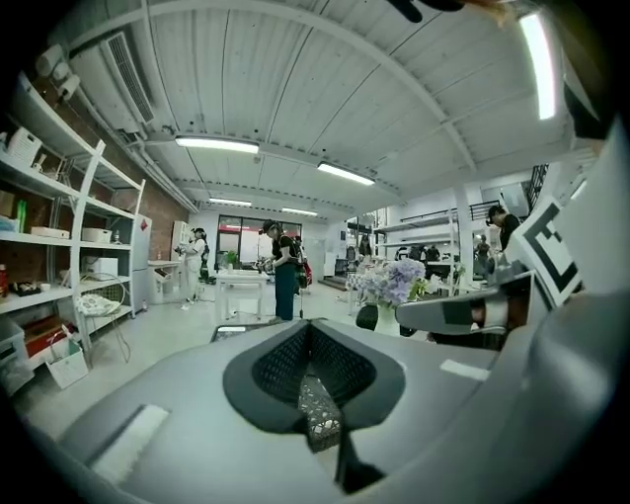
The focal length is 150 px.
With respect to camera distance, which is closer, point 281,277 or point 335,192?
point 281,277

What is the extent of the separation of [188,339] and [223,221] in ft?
14.833

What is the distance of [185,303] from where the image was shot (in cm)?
226.2

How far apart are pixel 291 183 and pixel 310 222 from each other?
93.16 inches

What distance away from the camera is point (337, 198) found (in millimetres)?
4568

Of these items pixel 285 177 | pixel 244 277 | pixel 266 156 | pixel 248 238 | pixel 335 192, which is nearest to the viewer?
pixel 244 277

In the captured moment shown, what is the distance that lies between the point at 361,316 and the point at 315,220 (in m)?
5.008

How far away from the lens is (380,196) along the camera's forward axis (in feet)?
13.347

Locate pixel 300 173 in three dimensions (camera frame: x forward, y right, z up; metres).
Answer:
(3.188, -0.328, 1.826)

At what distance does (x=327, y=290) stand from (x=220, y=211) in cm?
477.7

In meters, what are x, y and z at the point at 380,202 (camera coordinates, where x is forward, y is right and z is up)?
(4.349, 2.084, 1.575)

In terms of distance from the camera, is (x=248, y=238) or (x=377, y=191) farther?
(x=248, y=238)

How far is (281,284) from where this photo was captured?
2.089 m

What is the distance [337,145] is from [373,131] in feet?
2.164

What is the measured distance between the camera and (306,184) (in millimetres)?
3714

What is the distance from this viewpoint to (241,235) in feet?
16.717

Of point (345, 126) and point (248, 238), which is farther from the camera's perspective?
point (248, 238)

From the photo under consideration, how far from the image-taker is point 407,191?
11.331 feet

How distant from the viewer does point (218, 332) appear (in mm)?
582

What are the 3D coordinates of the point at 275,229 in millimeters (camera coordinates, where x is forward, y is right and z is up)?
(1987, -537, 306)

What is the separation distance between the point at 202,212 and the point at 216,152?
10.356ft

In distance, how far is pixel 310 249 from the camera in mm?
5842

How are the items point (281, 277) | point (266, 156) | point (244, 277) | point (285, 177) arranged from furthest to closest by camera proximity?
point (285, 177), point (266, 156), point (281, 277), point (244, 277)
